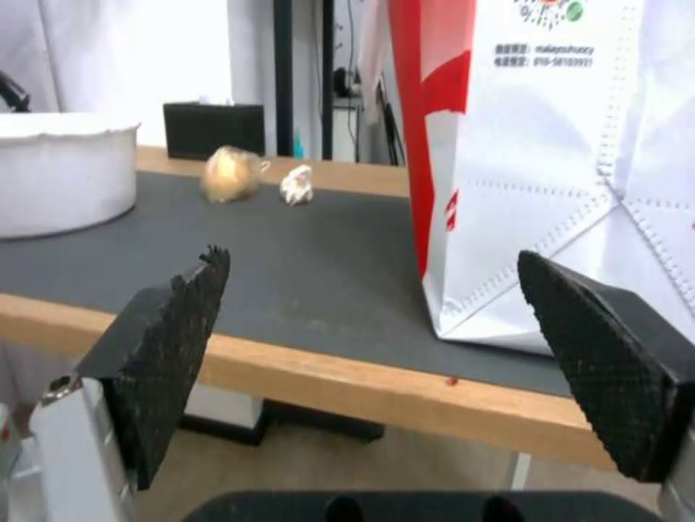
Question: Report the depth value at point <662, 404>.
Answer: Roughly 71 millimeters.

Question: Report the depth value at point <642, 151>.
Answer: Roughly 216 millimeters.

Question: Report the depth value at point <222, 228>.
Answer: Roughly 487 millimeters.

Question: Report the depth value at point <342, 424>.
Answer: Roughly 1263 millimeters.

